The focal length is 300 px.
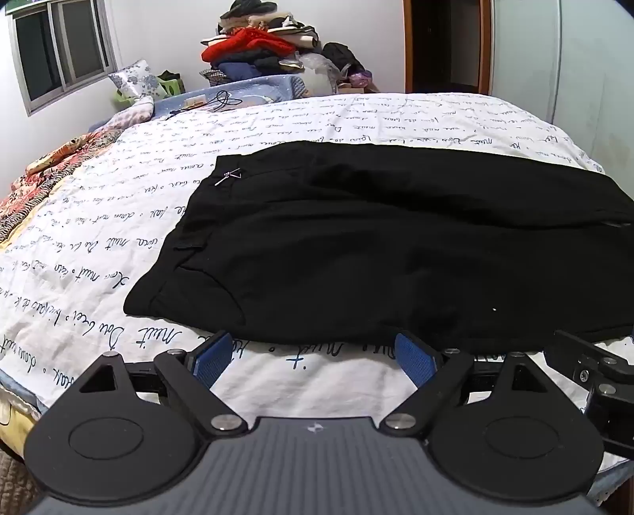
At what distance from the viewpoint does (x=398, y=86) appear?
2340mm

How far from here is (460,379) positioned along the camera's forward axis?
0.248 feet

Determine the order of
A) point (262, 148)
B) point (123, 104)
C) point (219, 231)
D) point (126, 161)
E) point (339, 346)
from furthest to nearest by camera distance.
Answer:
point (123, 104), point (126, 161), point (262, 148), point (219, 231), point (339, 346)

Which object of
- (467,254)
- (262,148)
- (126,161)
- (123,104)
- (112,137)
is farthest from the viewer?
(123,104)

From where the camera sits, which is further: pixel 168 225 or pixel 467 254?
pixel 168 225

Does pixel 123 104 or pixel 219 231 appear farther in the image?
pixel 123 104

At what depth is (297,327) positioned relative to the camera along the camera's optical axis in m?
0.211

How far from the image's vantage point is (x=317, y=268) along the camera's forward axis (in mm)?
256

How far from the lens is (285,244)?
278 mm

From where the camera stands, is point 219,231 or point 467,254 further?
point 219,231

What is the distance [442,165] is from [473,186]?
0.209 feet

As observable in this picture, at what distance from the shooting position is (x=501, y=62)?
1070mm

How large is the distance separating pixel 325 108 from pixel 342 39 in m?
2.167

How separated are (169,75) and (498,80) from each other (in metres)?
2.929

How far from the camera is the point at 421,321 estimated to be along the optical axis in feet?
0.681

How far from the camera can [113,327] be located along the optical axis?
221 mm

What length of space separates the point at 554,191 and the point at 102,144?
150.0 cm

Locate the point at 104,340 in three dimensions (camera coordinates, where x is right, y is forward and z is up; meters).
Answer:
(-0.189, 0.209, -0.069)

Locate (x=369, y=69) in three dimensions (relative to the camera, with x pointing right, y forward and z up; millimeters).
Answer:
(490, 2261, 1772)

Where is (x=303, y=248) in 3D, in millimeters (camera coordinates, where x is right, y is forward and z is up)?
(-12, 273, 14)

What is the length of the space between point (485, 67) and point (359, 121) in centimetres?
141.9

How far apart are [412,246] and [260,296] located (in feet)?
0.473

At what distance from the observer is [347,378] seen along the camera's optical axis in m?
0.181
